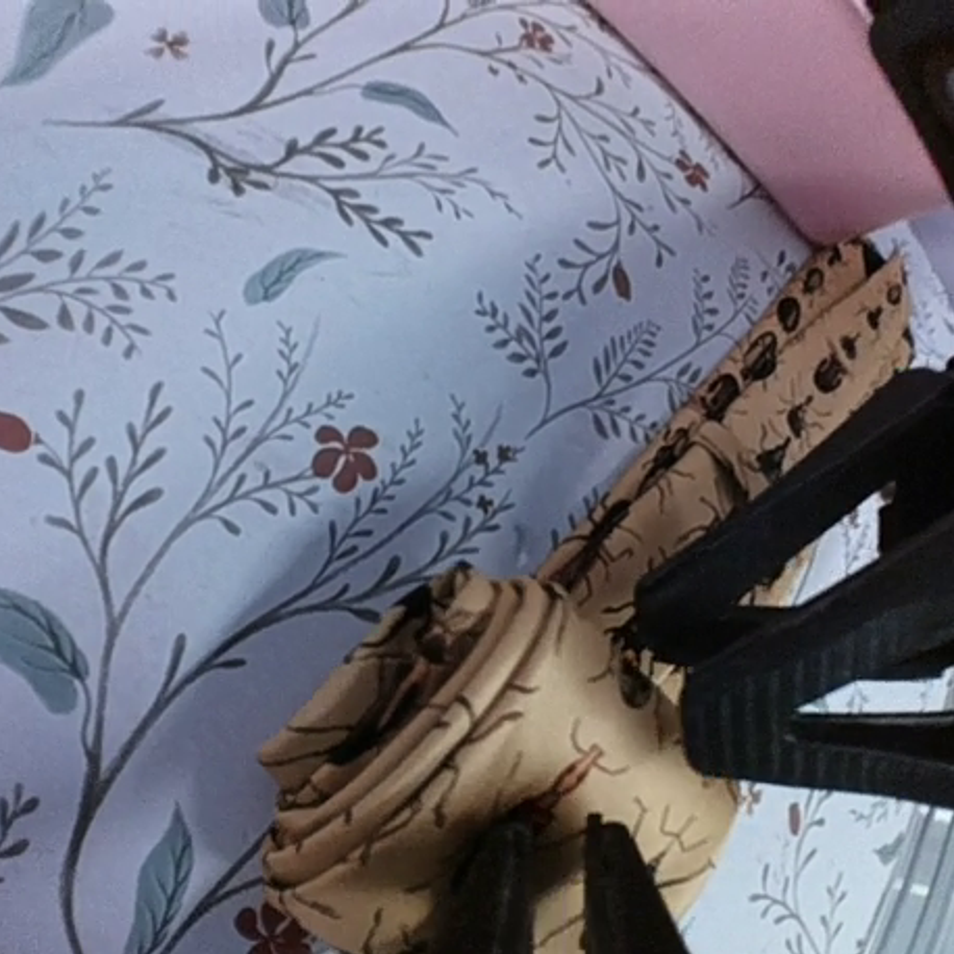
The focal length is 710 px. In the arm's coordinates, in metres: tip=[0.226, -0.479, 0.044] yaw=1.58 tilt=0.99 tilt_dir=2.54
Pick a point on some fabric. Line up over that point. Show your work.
Fabric: pixel (494, 698)
Going straight down, the gripper lands at: (422, 816)
Gap right in the picture ≈ -0.014 m (measured in the arm's xy plane; from this camera angle, the point appears right of the landing spot)
Gap up in the picture ≈ 0.022 m
Picture right, in the arm's axes = (cos(yaw), sin(yaw)) = (cos(1.58), sin(1.58)) = (-0.009, 1.000)
Picture up, in the arm's axes = (-sin(yaw), cos(yaw)) = (-1.000, -0.009)
Move = gap right × picture right + gap up × picture up = -0.014 × (-0.009, 1.000) + 0.022 × (-1.000, -0.009) = (-0.022, -0.014) m
Goal = tip + move = (0.226, -0.479) + (-0.022, -0.014) = (0.204, -0.493) m
Distance to move = √((-0.022)² + (-0.014)²) = 0.026 m
Already lined up (within 0.02 m)? 0.026 ≥ 0.02, so no
